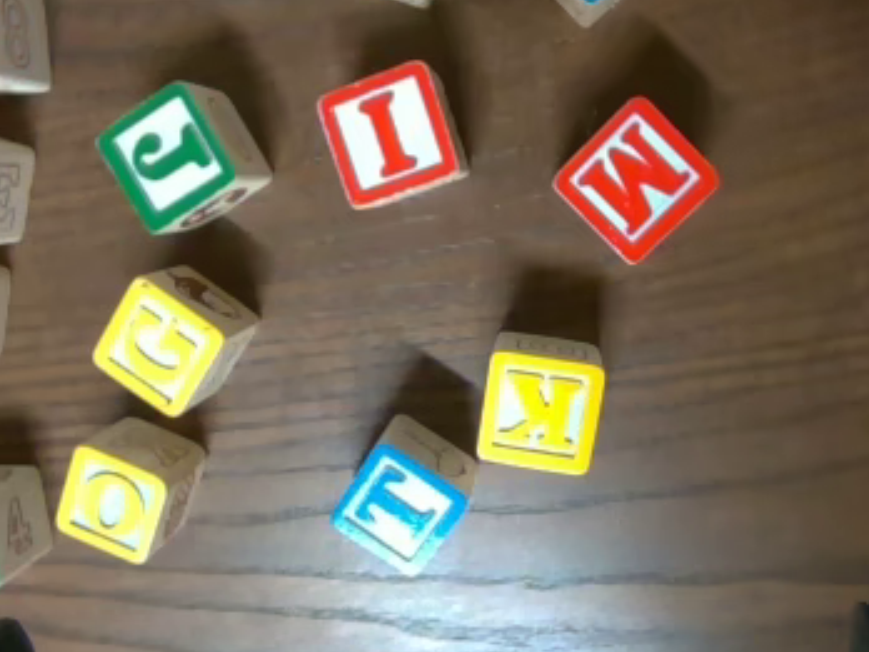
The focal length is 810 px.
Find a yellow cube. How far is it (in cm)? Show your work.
Position in the image: (181, 328)
Endpoints: (135, 394), (211, 285)
Span in pixels = √((211 - 135)² + (394 - 285)²) = 133 px
Physical span ≈ 3.8 cm
Distance = focal length × physical span / span in pixels = 810 × 3.8 / 133 = 23.1 cm
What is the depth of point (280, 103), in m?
0.24
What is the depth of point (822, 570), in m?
0.24
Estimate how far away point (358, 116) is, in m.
0.20
